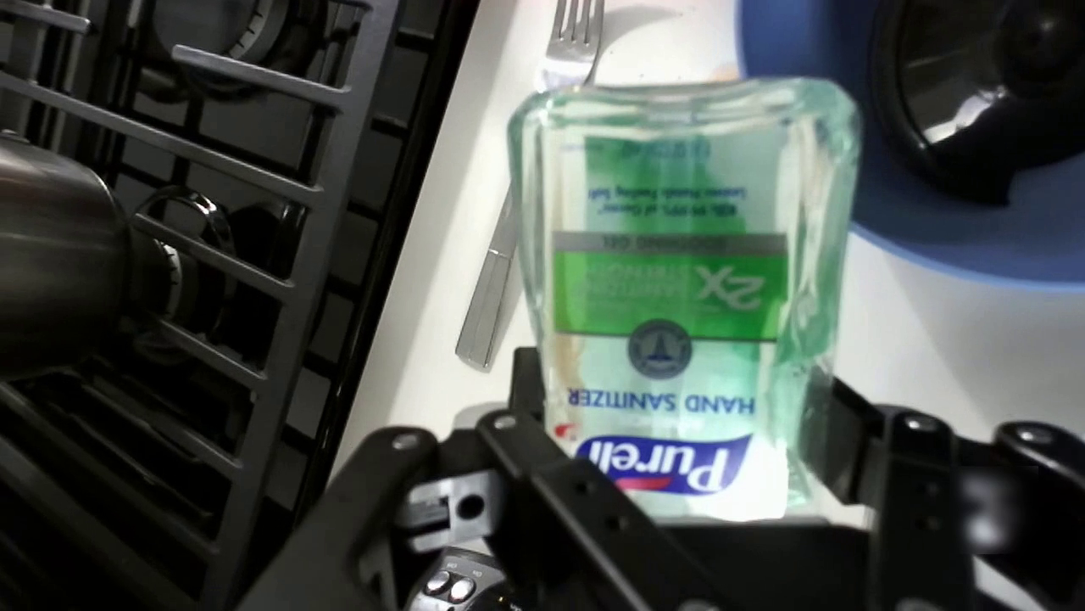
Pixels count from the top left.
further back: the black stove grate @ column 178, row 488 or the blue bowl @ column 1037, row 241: black stove grate
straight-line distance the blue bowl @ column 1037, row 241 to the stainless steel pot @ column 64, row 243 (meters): 0.434
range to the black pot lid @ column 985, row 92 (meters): 0.202
